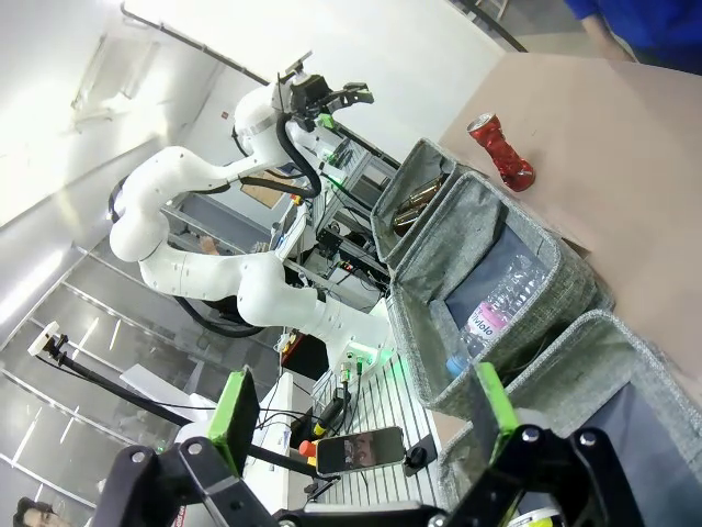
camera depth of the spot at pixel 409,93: 182 centimeters
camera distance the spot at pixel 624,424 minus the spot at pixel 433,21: -145 centimeters
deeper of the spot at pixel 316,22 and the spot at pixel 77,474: the spot at pixel 77,474
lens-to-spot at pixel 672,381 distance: 19 centimeters
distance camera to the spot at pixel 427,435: 72 centimeters
